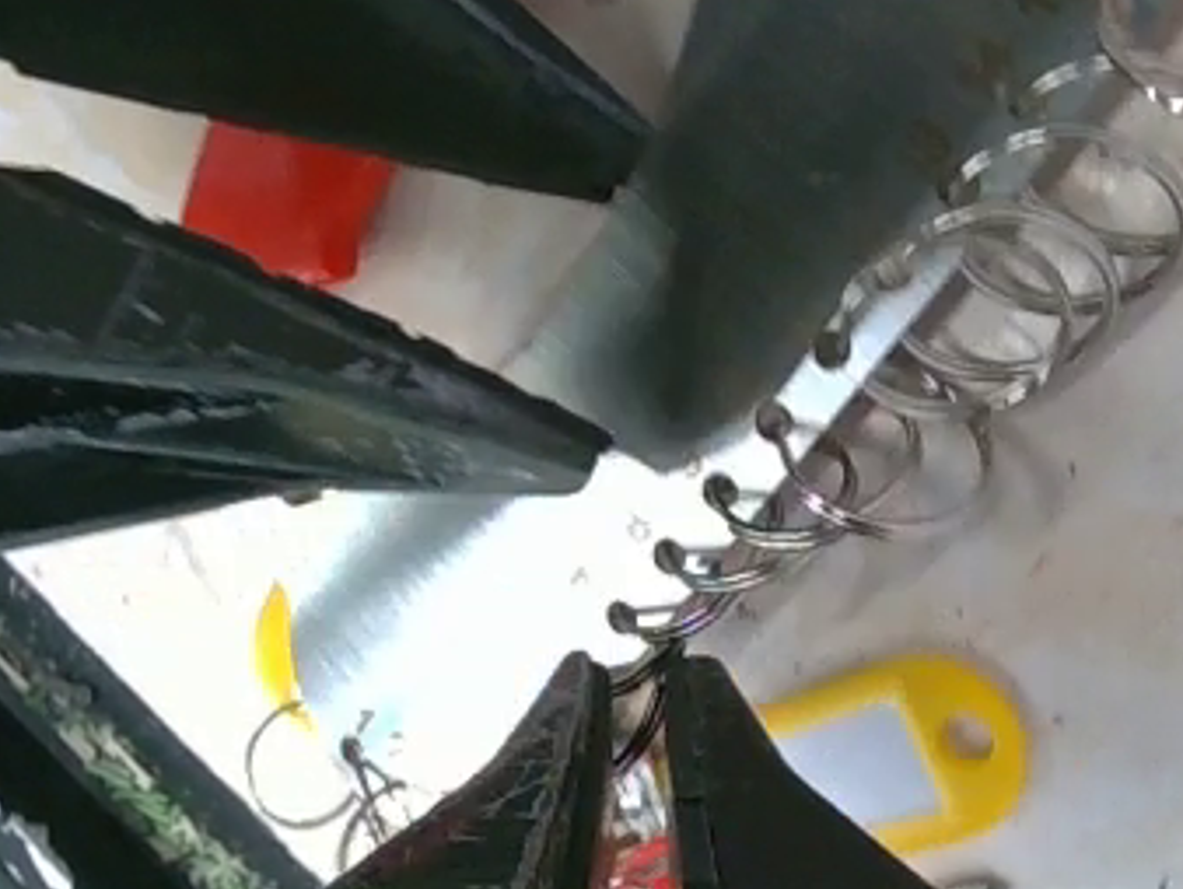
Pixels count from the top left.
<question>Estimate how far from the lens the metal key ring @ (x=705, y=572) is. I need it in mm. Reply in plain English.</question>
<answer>It's 159 millimeters away.</answer>
